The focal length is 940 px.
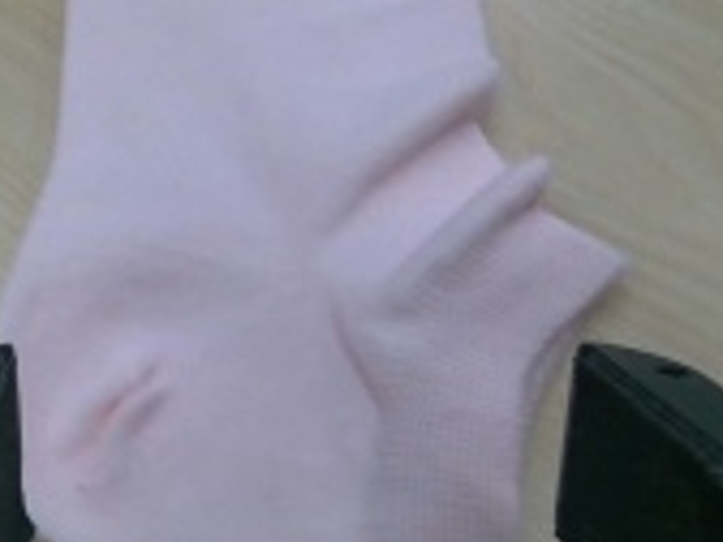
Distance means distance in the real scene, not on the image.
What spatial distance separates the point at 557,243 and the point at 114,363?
7.4cm

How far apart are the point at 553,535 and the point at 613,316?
0.130 ft

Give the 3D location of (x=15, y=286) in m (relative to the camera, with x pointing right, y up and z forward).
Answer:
(-0.054, -0.002, 0.139)

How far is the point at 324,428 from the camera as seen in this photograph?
0.432 feet

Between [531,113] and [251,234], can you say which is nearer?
[251,234]

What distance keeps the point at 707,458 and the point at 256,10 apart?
14.0 centimetres

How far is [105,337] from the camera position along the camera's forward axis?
0.136 m

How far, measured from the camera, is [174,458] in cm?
12.5

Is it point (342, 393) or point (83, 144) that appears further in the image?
point (83, 144)

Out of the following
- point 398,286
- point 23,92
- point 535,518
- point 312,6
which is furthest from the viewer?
point 312,6

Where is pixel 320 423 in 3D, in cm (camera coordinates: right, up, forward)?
(-0.6, -2.2, 13.2)

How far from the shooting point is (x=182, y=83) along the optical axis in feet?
0.573

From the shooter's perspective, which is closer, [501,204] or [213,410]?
[213,410]

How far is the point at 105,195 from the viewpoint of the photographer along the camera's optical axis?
0.153 m

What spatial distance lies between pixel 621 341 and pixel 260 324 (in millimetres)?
54

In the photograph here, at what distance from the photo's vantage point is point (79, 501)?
0.119 m

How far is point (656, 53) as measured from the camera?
0.194 meters

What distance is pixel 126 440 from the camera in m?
0.126

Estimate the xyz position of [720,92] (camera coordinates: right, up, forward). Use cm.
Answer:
(6.5, 3.2, 18.8)

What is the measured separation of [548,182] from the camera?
0.168 meters

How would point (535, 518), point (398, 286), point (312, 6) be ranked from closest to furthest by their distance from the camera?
point (535, 518) → point (398, 286) → point (312, 6)

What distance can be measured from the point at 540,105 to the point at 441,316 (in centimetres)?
5.5

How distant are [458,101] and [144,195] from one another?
0.202ft
